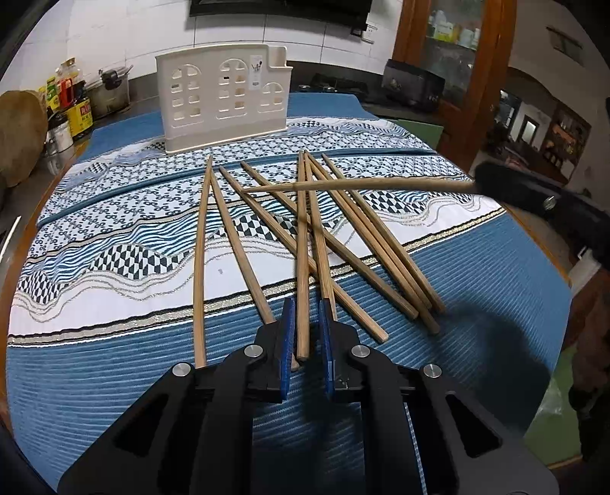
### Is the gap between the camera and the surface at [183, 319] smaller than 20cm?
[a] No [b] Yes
b

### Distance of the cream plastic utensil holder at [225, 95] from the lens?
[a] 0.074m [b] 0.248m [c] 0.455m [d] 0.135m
b

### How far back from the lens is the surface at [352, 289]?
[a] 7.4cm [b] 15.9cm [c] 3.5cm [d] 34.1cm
b

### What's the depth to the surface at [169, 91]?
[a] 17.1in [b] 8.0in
b

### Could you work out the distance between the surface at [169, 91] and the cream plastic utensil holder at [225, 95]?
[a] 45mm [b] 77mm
b

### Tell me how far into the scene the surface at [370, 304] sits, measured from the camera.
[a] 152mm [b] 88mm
a

